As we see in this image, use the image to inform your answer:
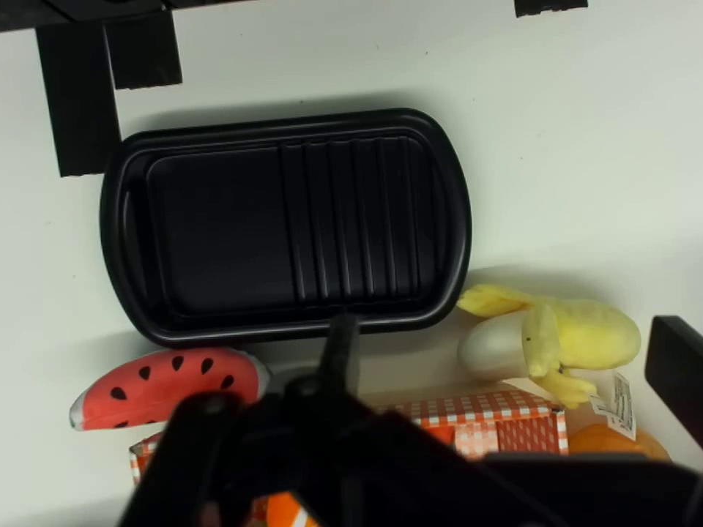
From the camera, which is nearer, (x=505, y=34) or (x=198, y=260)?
(x=505, y=34)

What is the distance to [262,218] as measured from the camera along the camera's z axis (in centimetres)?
40.5

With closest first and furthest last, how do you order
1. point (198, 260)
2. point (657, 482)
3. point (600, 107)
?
point (657, 482), point (600, 107), point (198, 260)

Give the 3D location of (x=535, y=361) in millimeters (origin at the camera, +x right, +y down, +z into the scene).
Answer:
(109, 58, 311)

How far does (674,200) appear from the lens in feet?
1.24

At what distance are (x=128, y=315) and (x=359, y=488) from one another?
0.35m

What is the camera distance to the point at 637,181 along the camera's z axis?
0.38 m

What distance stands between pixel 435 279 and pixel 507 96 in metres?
0.14

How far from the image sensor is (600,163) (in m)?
0.38

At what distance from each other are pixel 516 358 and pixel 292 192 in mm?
197

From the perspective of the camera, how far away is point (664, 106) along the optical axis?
36.9 centimetres

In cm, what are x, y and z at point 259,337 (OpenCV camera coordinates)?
(-6.6, 5.4, 39.9)

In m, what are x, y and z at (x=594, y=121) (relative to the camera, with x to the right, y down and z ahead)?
(0.176, -0.103, 0.376)

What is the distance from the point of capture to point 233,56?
0.40 m

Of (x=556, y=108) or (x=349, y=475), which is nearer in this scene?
(x=349, y=475)

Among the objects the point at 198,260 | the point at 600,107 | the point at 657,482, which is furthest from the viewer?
the point at 198,260

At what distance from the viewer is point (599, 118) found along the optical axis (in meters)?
0.38

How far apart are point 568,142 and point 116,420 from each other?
0.37 m

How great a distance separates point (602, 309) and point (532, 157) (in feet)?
0.40

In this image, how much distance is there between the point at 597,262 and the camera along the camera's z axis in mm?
388

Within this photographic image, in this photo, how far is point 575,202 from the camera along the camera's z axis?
0.39m

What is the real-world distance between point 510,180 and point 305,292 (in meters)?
0.17
